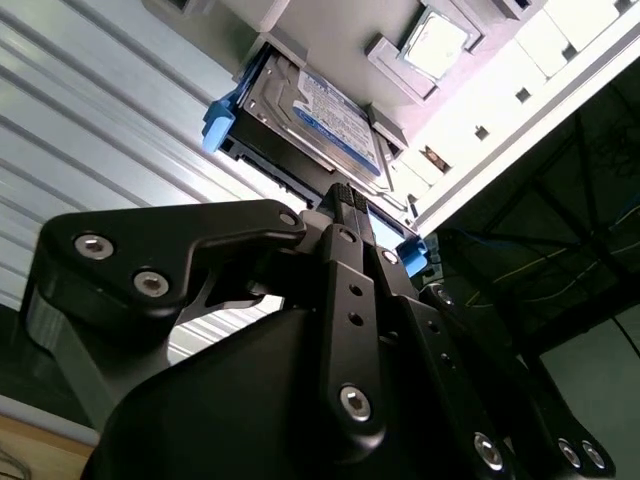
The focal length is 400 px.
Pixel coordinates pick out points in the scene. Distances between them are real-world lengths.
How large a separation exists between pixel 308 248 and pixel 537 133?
286 mm

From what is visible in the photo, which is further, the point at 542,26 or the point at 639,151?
the point at 639,151

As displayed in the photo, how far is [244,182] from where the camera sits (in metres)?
0.348

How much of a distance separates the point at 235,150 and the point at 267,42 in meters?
0.116

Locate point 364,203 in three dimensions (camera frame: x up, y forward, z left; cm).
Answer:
(1.3, 15.4, -1.8)

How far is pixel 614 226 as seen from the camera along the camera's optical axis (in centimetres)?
130.5

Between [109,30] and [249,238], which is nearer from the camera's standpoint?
[249,238]

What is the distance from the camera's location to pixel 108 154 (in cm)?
33.3

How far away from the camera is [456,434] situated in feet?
0.217

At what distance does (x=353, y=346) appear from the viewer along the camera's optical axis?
0.077m

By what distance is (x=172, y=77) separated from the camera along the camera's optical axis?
297mm

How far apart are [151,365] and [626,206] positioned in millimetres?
1580

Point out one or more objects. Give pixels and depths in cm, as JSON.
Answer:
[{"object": "disk", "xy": [320, 106], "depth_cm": 22.5}]

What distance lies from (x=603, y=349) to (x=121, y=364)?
1.488 meters

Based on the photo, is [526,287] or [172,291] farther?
[526,287]

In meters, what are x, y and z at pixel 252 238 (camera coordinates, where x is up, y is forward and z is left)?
(0.000, 0.100, 0.017)

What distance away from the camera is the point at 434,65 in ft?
0.894

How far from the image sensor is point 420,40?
26.4 cm
